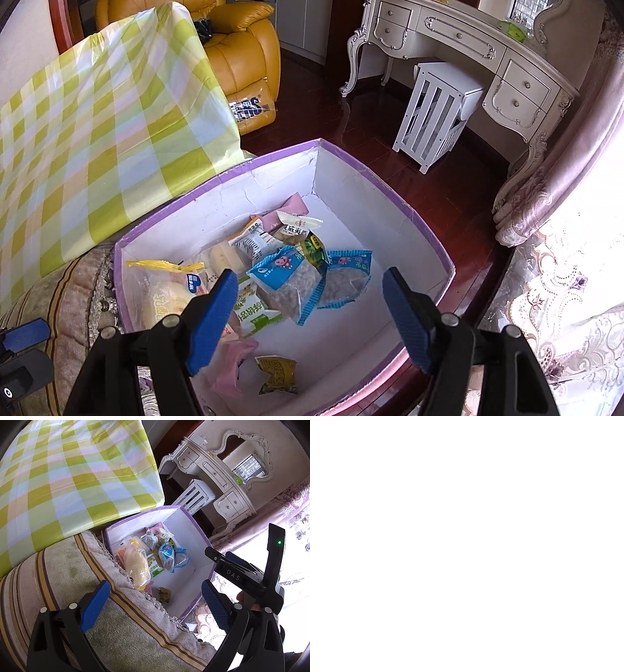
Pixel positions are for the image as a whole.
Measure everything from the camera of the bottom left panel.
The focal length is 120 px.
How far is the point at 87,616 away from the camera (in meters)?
0.06

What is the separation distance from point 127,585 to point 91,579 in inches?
1.77

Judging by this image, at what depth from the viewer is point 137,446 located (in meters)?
0.26

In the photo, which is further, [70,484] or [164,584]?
[164,584]

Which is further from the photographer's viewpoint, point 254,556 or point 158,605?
point 254,556

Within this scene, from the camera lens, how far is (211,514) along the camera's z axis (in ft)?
5.38

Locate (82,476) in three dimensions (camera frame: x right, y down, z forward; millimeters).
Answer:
(-169, -167, 200)

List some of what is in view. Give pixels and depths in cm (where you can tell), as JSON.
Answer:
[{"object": "small yellow-green packet", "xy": [165, 594], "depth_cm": 31.9}, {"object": "green checked cloth", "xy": [67, 478], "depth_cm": 17.7}, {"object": "clear bread pack", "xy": [135, 567]}]

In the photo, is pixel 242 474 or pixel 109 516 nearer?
pixel 109 516

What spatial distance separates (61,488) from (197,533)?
43.3cm

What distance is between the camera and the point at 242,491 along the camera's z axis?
0.85m

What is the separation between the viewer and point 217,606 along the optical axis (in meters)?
0.08

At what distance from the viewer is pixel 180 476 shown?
160.9 centimetres

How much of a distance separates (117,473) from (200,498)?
100.1 cm

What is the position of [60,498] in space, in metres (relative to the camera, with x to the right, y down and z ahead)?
(-0.179, -0.096, 0.157)

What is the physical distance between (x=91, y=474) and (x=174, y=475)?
1825 millimetres

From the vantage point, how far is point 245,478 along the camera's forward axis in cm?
273.3

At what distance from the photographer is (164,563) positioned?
0.35 meters
